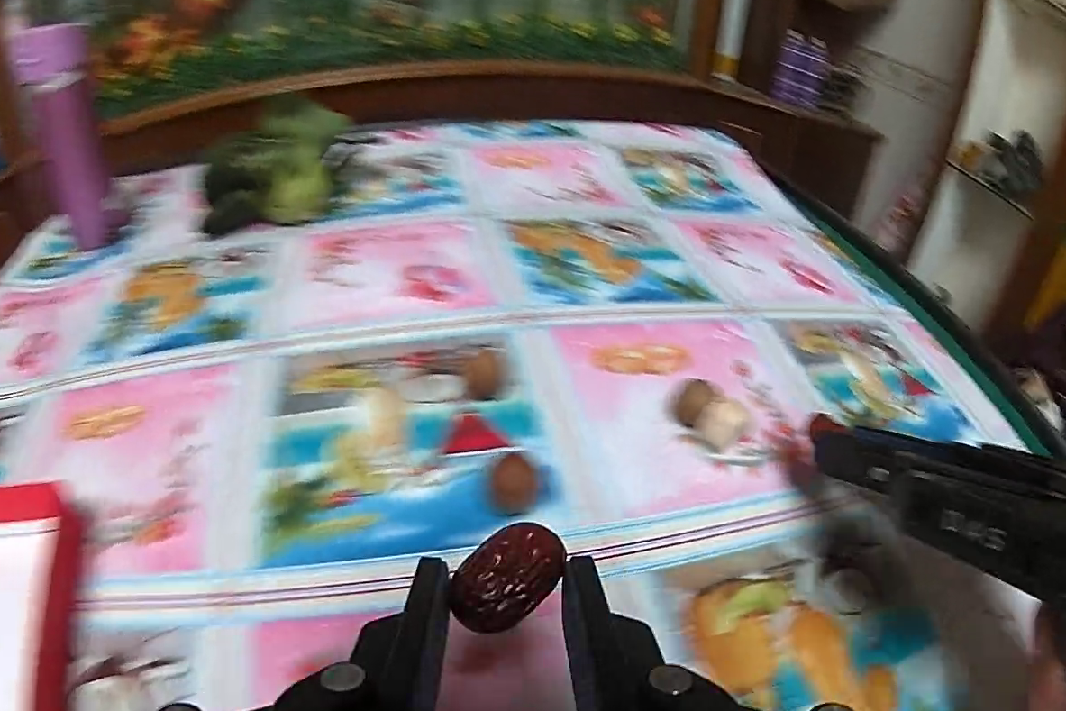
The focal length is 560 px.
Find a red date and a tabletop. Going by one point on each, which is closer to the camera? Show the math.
Red date: at (507, 578), depth: about 11.3 cm
Tabletop: at (363, 348), depth: about 27.9 cm
Compare the depths: 11.3 < 27.9
Answer: red date
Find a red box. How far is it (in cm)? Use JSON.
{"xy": [65, 553], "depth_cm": 16.6}
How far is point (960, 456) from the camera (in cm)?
17.0
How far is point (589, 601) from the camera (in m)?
0.100
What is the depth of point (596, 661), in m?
0.084
